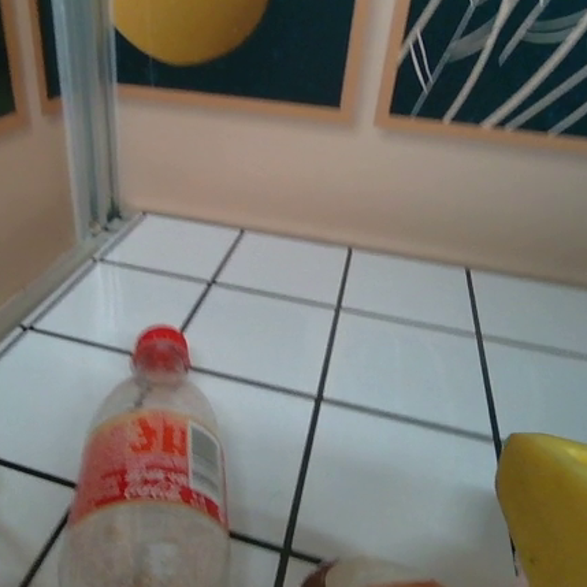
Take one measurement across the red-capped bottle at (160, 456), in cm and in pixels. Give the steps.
Real size ≈ 5.7 cm
Edges: (82, 456), (223, 456)
Apparent size = 223 - 82 = 141 px
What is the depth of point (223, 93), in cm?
50.1
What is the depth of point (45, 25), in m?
0.462
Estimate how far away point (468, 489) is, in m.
0.269
